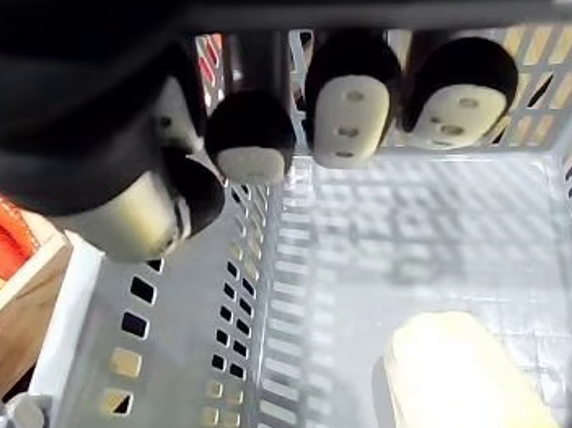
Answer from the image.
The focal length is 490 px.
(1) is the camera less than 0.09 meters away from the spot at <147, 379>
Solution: no
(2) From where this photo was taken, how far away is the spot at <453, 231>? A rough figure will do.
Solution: 0.37 meters from the camera.
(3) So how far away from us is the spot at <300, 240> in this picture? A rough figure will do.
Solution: Around 0.37 meters.
